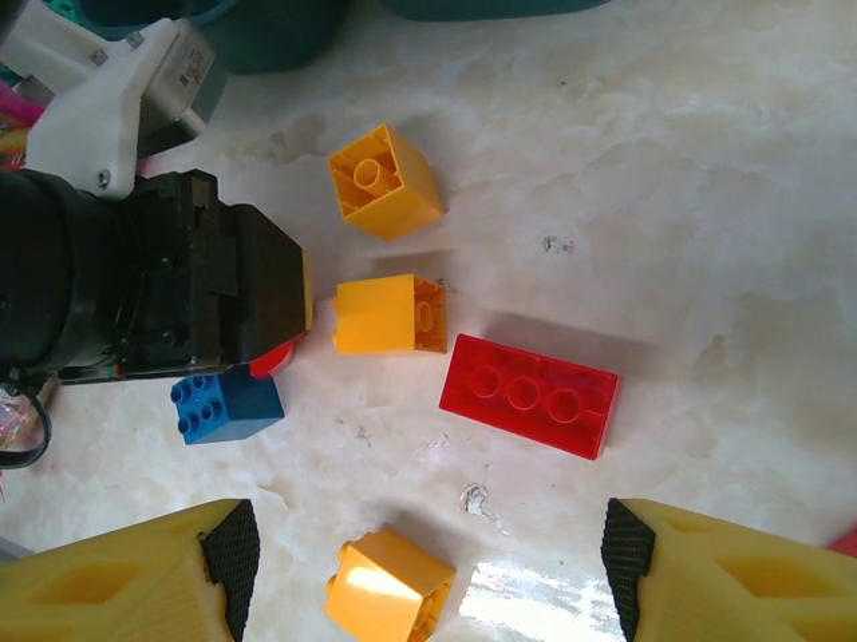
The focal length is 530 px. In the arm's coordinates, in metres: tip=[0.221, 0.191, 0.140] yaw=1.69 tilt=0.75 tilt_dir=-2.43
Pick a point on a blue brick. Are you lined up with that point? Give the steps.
Blue brick: pixel (224, 407)
Where the gripper would land if lowered straight down: (583, 459)
Offset right in the picture ≈ -0.156 m
Offset up in the picture ≈ 0.022 m
Picture right, in the arm's axes = (cos(yaw), sin(yaw)) = (cos(1.69), sin(1.69)) = (-0.119, 0.993)
Picture up, in the arm's axes = (-sin(yaw), cos(yaw)) = (-0.993, -0.119)
Move = offset right * picture right + offset up * picture up = -0.156 * (-0.119, 0.993) + 0.022 * (-0.993, -0.119) = (-0.003, -0.158) m
Target = tip + move = (0.221, 0.191) + (-0.003, -0.158) = (0.218, 0.033) m
Distance to move = sqrt((-0.003)^2 + (-0.158)^2) = 0.158 m
Lined up (within 0.02 m)? 0.158 >= 0.02, so no
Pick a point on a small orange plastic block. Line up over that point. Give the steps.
Small orange plastic block: pixel (384, 186)
Where the gripper would land if lowered straight down: (583, 459)
Offset right in the picture ≈ -0.068 m
Offset up in the picture ≈ 0.112 m
Picture right, in the arm's axes = (cos(yaw), sin(yaw)) = (cos(1.69), sin(1.69)) = (-0.119, 0.993)
Picture up, in the arm's axes = (-sin(yaw), cos(yaw)) = (-0.993, -0.119)
Move = offset right * picture right + offset up * picture up = -0.068 * (-0.119, 0.993) + 0.112 * (-0.993, -0.119) = (-0.103, -0.081) m
Target = tip + move = (0.221, 0.191) + (-0.103, -0.081) = (0.118, 0.110) m
Distance to move = sqrt((-0.103)^2 + (-0.081)^2) = 0.131 m
Lined up before moving (within 0.02 m)? 0.131 >= 0.02, so no
